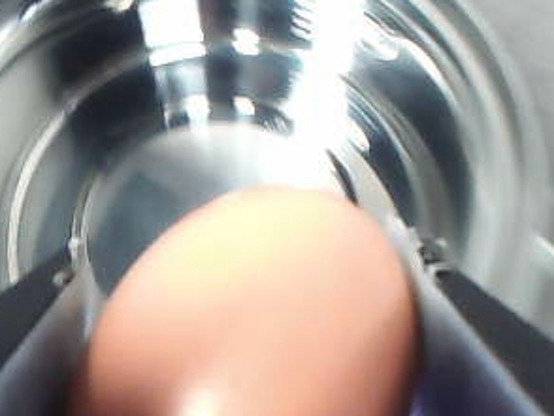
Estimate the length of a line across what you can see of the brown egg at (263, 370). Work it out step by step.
Physical size ≈ 4.2 cm
Edges: (80, 370), (413, 370)
Size in pixels = 413 - 80 = 333 px
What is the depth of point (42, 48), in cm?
35.5
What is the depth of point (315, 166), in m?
0.420
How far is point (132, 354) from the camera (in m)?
0.099
